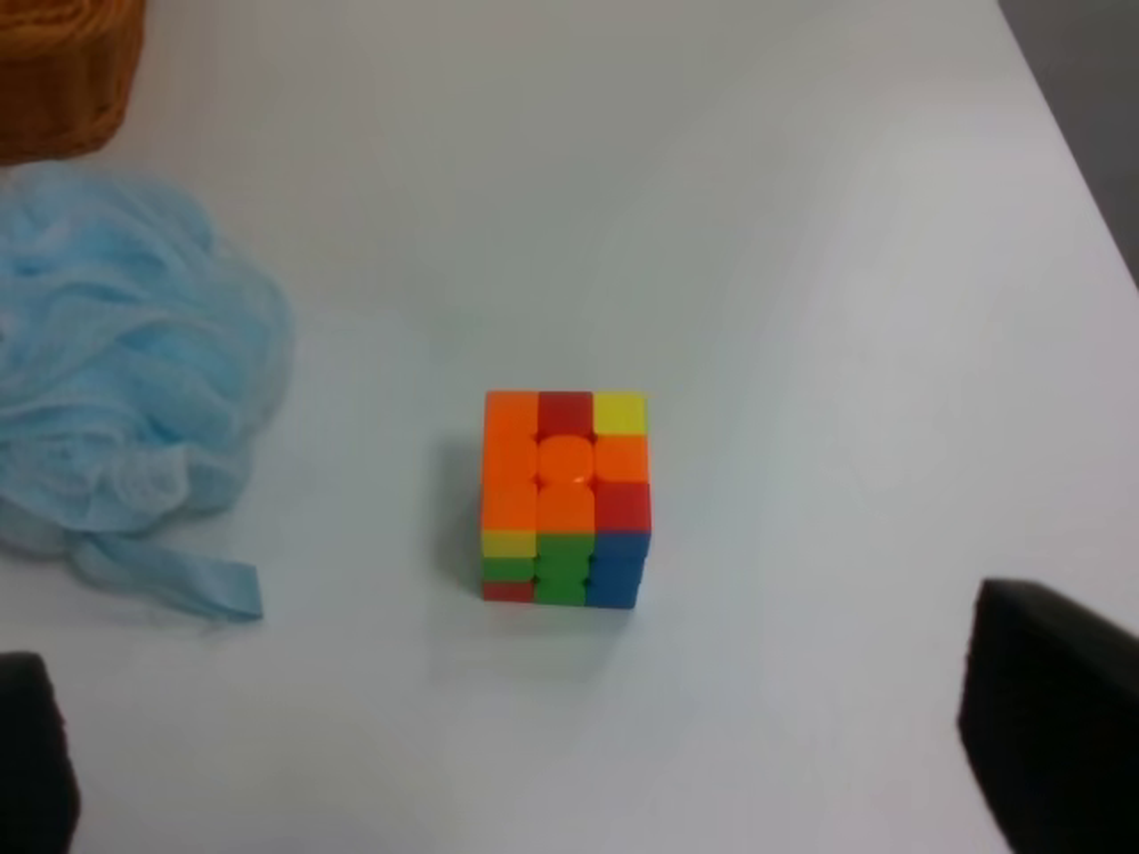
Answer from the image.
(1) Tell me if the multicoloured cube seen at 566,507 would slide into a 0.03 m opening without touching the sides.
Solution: Nope
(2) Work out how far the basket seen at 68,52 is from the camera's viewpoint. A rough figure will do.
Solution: About 40 cm
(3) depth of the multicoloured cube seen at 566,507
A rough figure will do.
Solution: About 32 cm
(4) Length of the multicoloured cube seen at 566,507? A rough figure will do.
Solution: About 7 cm
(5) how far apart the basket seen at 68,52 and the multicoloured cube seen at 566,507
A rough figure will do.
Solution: About 25 cm
